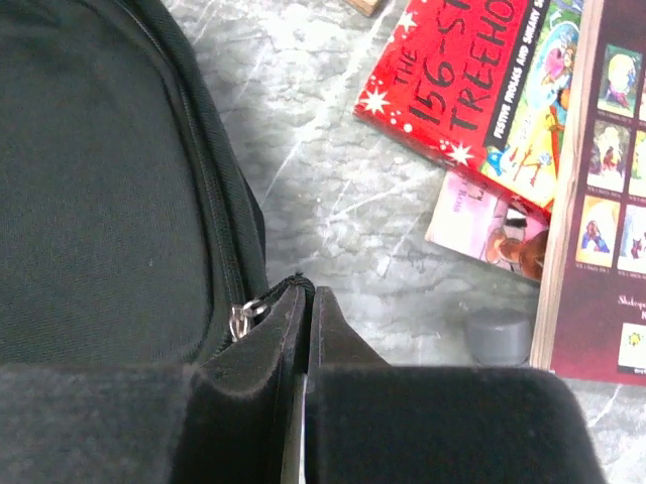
what is distance of the spot at pixel x=243, y=372 to the camera 7.6 centimeters
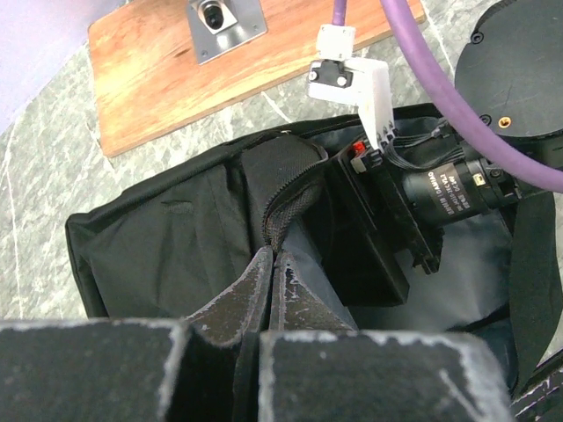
what is distance of the spot at pixel x=186, y=338 to the camera 3.6 centimeters
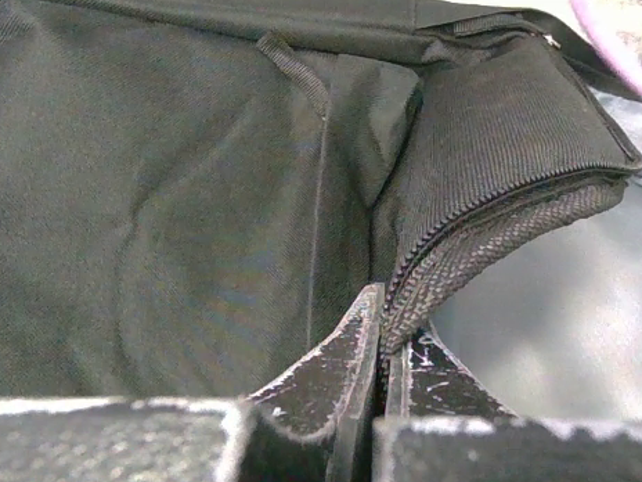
what is distance of the spot at pixel x=152, y=234 to the camera 27.4 centimeters
